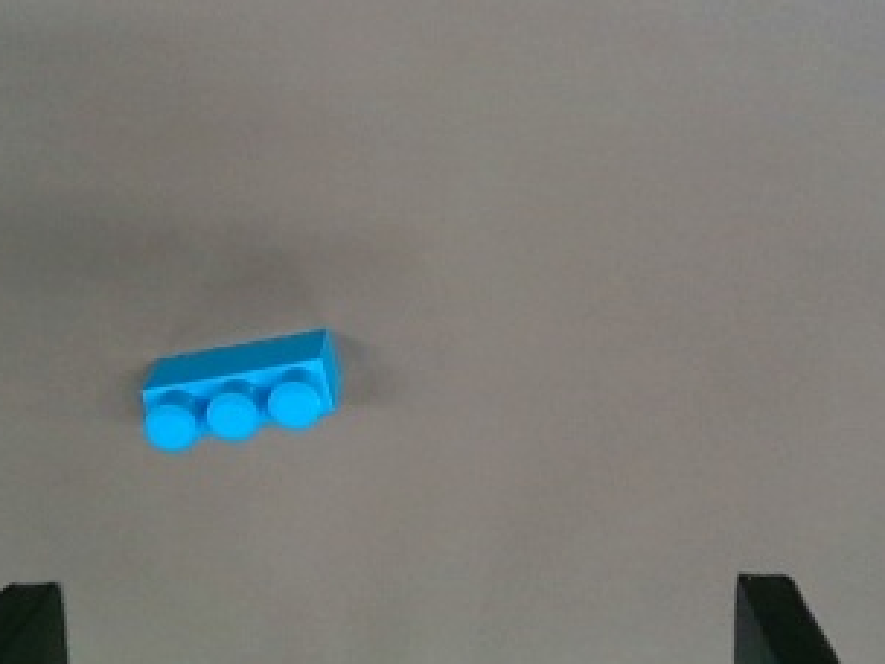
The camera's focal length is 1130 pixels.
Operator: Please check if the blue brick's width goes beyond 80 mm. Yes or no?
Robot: no
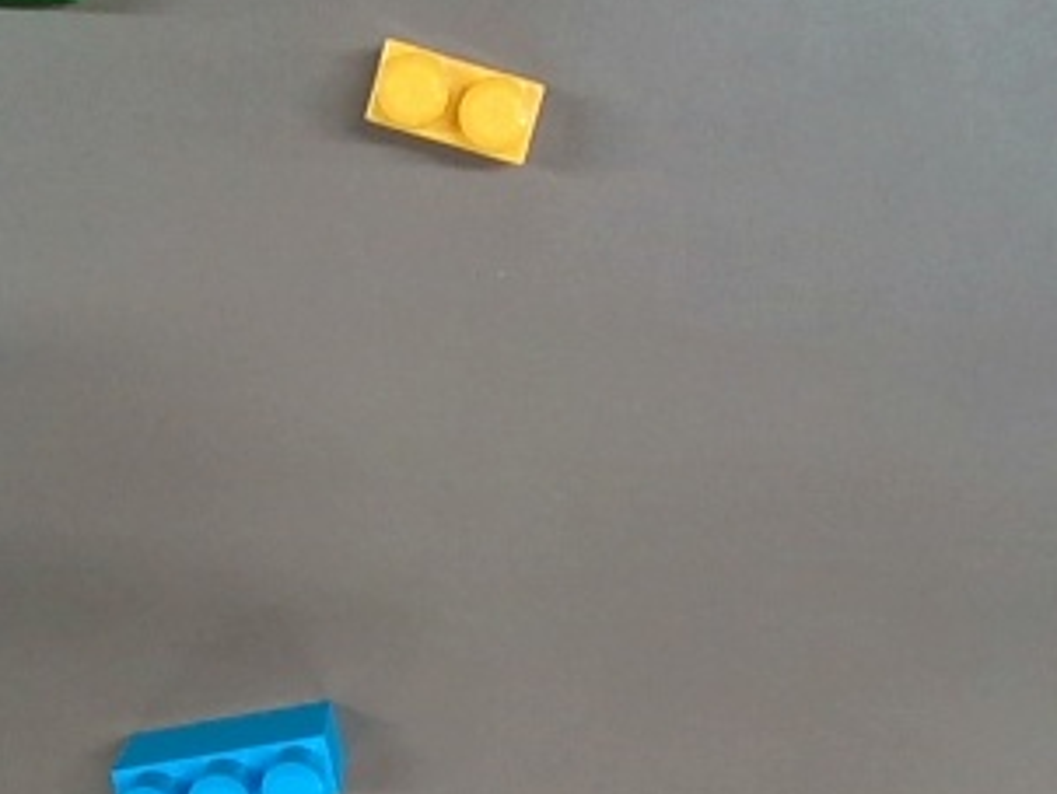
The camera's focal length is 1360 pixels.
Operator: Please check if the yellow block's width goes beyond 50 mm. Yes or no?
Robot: no
